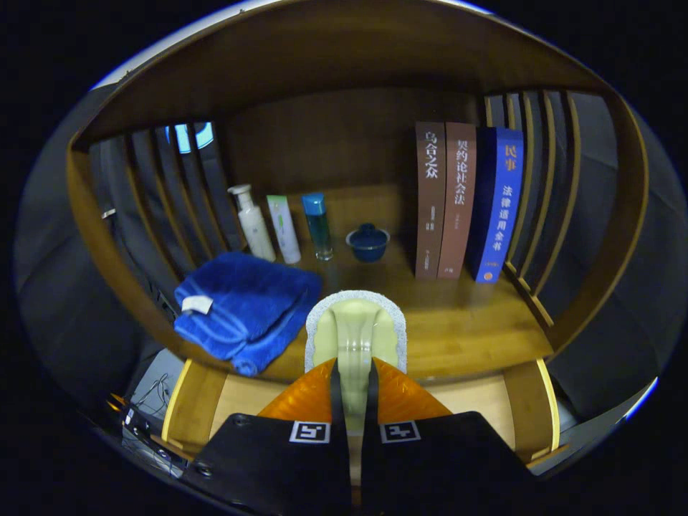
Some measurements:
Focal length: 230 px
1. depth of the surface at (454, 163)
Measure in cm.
approx. 24.1 centimeters
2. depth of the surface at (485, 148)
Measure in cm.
approx. 23.5 centimeters
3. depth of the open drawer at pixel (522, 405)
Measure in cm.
approx. 18.7 centimeters
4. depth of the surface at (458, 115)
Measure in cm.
approx. 32.1 centimeters
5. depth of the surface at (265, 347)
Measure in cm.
approx. 24.8 centimeters
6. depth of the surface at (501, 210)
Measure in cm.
approx. 25.1 centimeters
